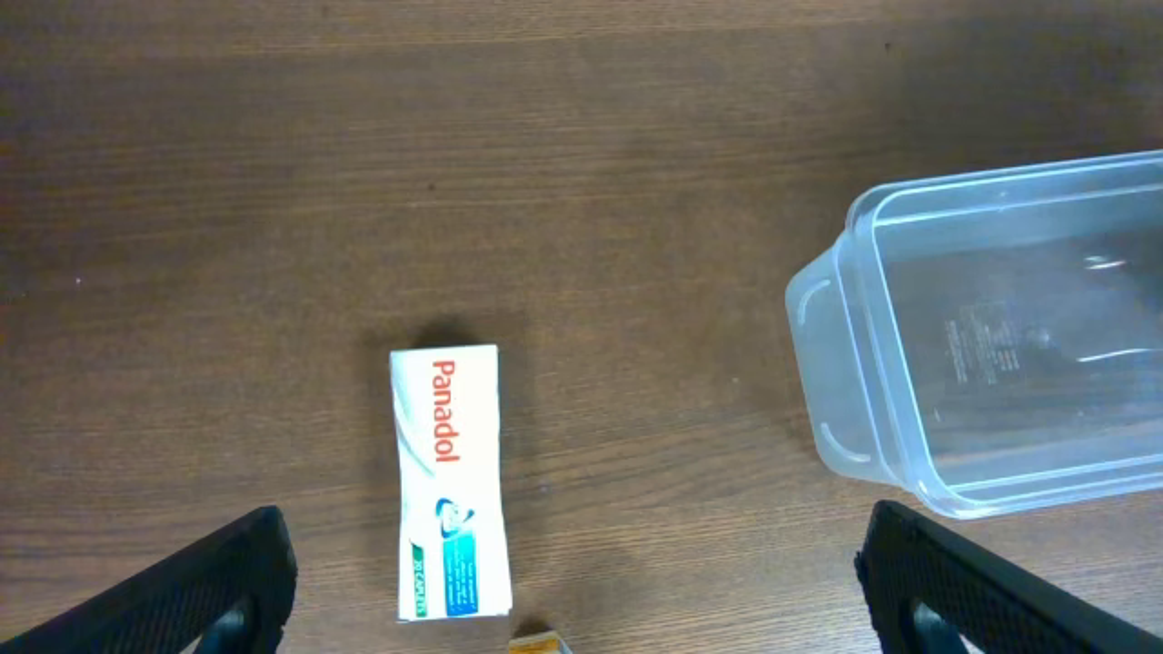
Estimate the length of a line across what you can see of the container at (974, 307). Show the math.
Actual size ≈ 13.4 cm
Opposite edges: (967, 174), (1009, 511)
Size in the image = √((1009 − 967)² + (511 − 174)²) = 340 px
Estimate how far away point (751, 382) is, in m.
0.320
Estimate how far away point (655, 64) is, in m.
0.356
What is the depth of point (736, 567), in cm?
30.0
